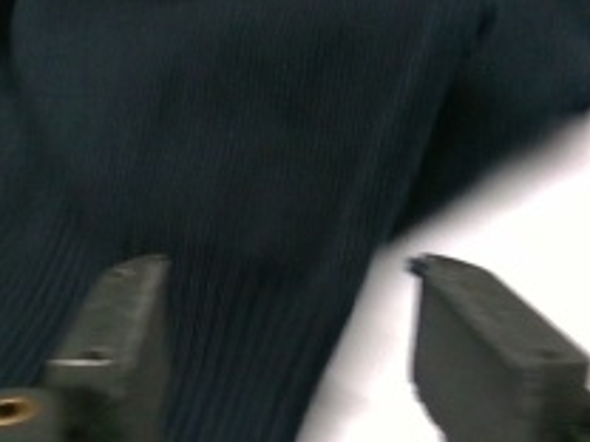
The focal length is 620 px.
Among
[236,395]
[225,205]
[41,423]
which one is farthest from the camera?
[225,205]

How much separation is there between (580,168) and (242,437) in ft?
0.382

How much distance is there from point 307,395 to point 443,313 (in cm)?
6.2

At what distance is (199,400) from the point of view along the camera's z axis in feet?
0.487

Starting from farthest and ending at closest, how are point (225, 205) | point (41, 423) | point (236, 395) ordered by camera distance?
point (225, 205), point (236, 395), point (41, 423)

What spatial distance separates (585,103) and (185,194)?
0.116 metres

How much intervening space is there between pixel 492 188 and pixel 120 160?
0.355ft

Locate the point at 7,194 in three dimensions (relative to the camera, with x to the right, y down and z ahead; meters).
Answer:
(-0.096, -0.009, 0.198)

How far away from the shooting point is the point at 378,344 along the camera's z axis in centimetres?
15.2

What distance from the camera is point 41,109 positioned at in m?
0.207

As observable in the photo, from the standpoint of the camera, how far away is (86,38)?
0.704ft

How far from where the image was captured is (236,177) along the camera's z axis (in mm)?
175

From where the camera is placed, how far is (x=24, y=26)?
0.748 feet

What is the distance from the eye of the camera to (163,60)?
196 millimetres

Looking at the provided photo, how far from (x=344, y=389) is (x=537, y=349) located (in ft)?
0.256

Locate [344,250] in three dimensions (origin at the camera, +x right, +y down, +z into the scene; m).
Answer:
(0.012, 0.008, 0.163)

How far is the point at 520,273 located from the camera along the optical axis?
0.531ft

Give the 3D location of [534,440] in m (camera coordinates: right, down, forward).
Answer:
(0.027, 0.025, 0.071)

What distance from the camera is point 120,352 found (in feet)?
0.240

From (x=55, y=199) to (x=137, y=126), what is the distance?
3.7 cm

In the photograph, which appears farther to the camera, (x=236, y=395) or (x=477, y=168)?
(x=477, y=168)

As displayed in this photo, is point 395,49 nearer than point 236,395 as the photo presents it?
No

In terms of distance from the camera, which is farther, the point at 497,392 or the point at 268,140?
the point at 268,140
